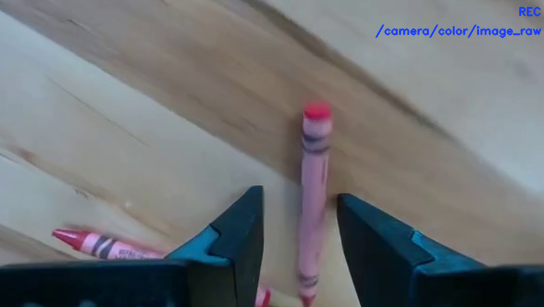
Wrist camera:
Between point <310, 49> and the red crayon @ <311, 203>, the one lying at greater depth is the red crayon @ <311, 203>.
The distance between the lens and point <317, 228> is 11 cm.
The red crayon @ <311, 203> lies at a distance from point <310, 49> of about 5 cm.
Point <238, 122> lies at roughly 9 cm from the camera.
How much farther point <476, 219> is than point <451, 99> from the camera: 2 cm.
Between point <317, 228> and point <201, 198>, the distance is 4 cm.
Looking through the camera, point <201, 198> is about 11 cm away.
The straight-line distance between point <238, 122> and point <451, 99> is 6 cm.
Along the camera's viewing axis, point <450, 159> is 10 cm out.
